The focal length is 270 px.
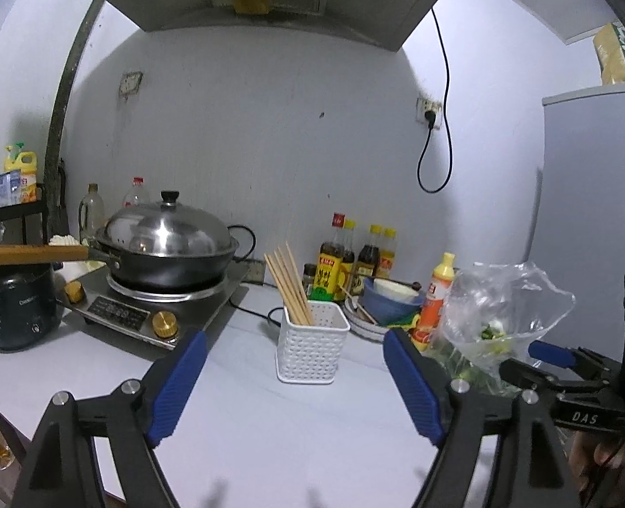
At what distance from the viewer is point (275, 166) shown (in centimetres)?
75.5

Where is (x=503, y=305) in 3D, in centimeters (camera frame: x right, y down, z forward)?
(40.4, 10.5, 45.8)

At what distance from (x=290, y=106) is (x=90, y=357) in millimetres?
793

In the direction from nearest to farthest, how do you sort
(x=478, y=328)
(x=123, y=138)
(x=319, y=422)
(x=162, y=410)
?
(x=162, y=410), (x=319, y=422), (x=478, y=328), (x=123, y=138)

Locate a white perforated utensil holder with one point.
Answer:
(312,341)

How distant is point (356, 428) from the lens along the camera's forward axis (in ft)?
1.111

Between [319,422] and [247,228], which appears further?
[247,228]

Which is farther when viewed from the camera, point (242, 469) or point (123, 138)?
point (123, 138)

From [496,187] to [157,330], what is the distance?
1.049m

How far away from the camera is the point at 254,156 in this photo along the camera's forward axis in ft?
2.442

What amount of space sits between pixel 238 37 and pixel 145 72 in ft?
1.136

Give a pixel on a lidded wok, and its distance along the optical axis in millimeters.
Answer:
(167, 250), 417 millimeters

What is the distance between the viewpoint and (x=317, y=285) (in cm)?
71.3

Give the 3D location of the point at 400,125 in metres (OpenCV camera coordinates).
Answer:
(0.274, -0.391, 0.734)

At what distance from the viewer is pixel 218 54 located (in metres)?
0.654

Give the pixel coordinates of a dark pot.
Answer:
[9, 305]

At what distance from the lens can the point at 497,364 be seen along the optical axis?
35.7 cm

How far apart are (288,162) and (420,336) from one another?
58.7 cm

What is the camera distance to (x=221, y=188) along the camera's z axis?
76.2cm

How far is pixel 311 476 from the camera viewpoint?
0.805 ft
